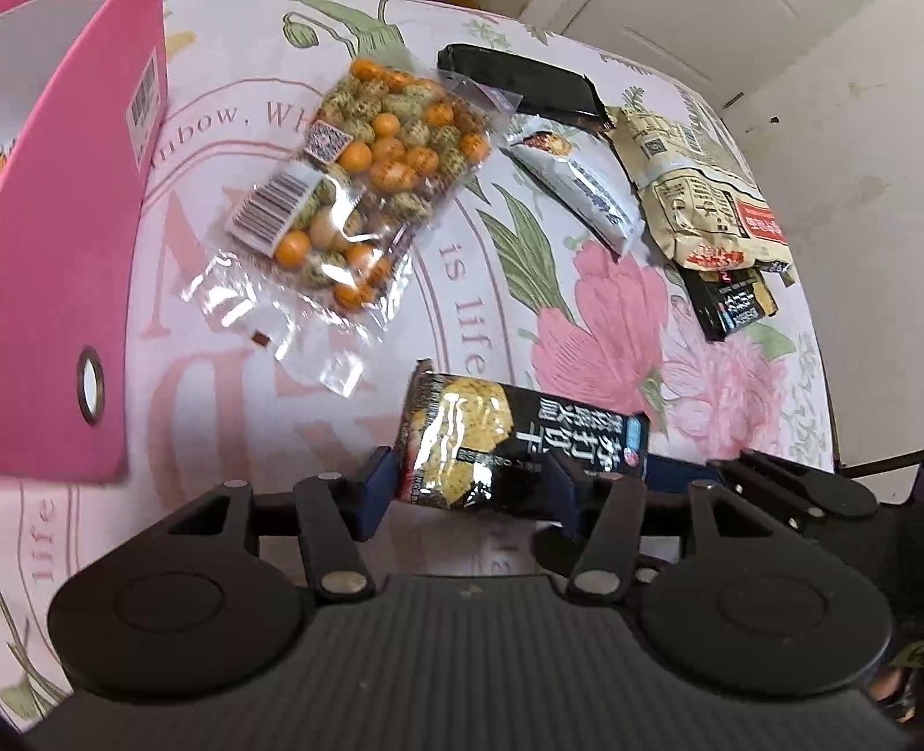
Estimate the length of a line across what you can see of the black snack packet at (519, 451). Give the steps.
True span: about 4.8 cm
Endpoints: (505, 512), (535, 391)
Span in the image = sqrt((535 - 505)^2 + (512 - 391)^2) = 125 px
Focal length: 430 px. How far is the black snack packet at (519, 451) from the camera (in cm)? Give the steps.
Depth = focal length * true span / span in the image = 430 * 4.8 / 125 = 16.5 cm
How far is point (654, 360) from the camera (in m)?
0.23
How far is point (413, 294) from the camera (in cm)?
19.1
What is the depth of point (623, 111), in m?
0.27
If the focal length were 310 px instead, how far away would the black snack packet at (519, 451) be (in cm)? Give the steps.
Depth = focal length * true span / span in the image = 310 * 4.8 / 125 = 11.9 cm
